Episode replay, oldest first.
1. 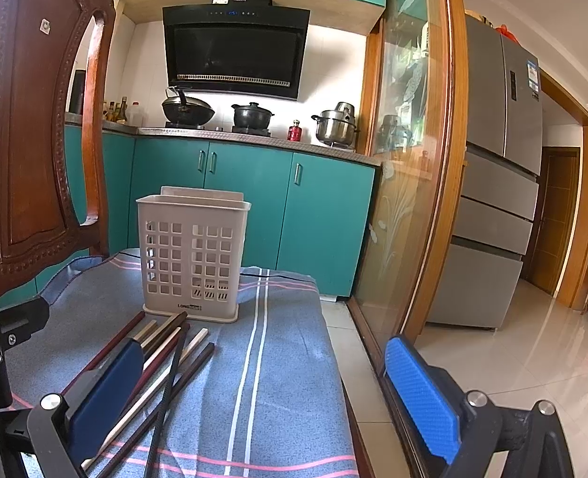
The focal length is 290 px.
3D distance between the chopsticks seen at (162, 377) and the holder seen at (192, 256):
15.6 centimeters
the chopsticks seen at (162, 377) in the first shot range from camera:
22.5 centimeters
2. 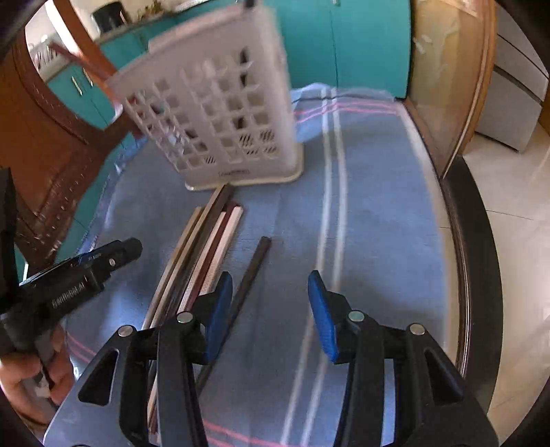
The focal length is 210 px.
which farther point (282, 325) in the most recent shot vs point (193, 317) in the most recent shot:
point (282, 325) in the most recent shot
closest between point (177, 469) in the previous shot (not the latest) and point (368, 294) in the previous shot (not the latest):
point (177, 469) in the previous shot (not the latest)
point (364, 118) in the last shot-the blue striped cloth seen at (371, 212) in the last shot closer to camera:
the blue striped cloth seen at (371, 212) in the last shot
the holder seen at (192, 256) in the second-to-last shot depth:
33.8 centimeters
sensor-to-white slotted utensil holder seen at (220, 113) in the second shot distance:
14.6 centimeters
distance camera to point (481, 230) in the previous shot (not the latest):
130.9 centimeters
